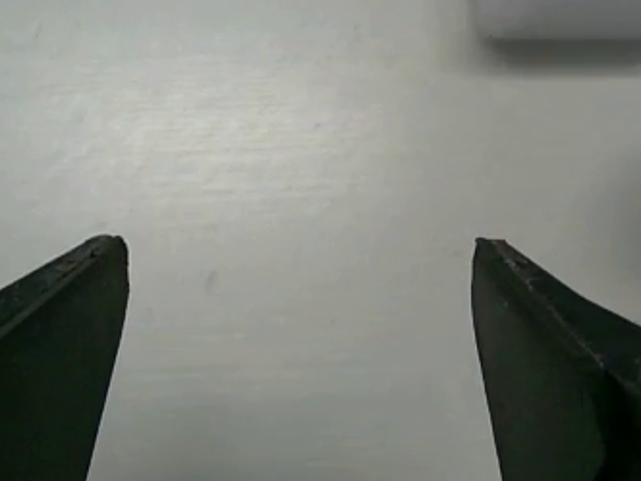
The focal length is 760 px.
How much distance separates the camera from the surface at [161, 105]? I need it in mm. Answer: 306 millimetres
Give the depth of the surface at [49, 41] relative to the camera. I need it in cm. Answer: 29.9 centimetres
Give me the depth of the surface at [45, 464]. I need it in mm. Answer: 112 millimetres
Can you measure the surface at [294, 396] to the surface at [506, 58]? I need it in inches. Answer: 6.9 inches
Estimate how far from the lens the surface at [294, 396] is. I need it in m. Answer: 0.309 metres
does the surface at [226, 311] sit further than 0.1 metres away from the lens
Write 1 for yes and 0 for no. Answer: 1
